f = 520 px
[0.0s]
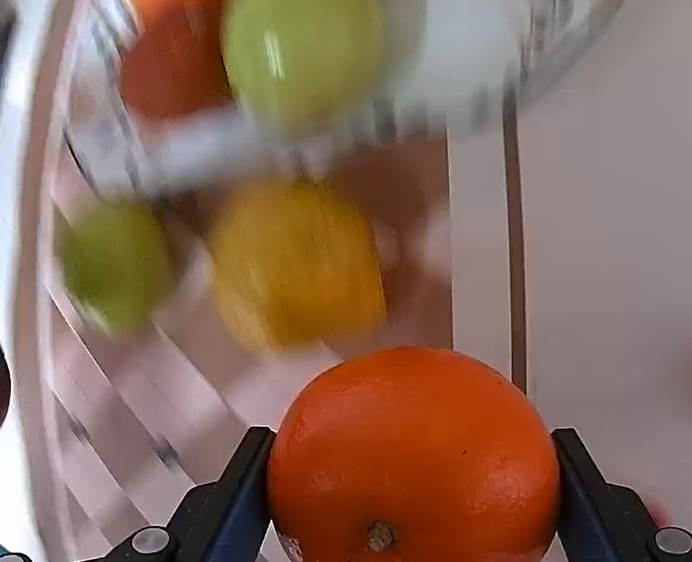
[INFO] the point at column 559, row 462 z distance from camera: 0.09 metres
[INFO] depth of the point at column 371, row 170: 0.19 metres
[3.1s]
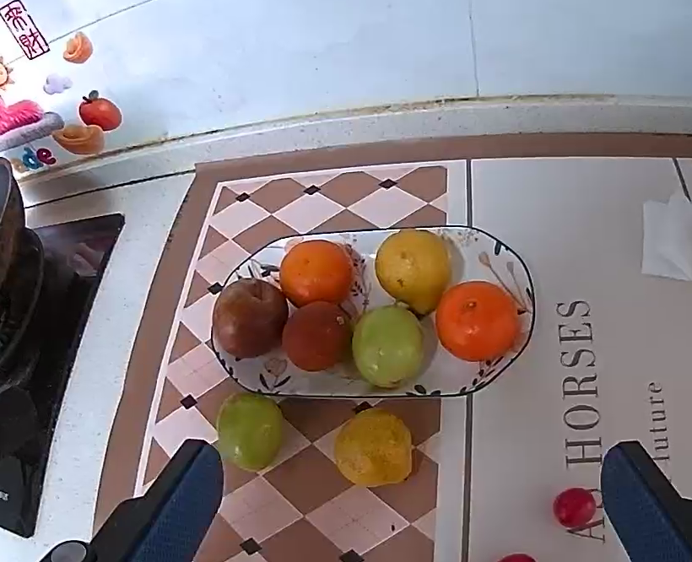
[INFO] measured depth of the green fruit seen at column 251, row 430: 0.38 metres
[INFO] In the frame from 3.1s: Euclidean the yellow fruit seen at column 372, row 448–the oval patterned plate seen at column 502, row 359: 0.12 metres
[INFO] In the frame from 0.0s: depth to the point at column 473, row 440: 0.08 metres
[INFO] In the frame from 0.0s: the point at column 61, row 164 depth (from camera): 0.30 metres
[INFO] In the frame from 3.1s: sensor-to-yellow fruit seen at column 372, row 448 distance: 0.34 metres
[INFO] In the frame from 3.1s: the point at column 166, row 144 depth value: 0.62 metres
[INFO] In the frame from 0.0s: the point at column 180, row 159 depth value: 0.21 metres
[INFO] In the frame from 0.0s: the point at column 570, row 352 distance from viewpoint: 0.15 metres
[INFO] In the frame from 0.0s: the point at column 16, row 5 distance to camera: 0.39 metres
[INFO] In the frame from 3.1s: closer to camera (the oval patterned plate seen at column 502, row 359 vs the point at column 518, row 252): the oval patterned plate seen at column 502, row 359
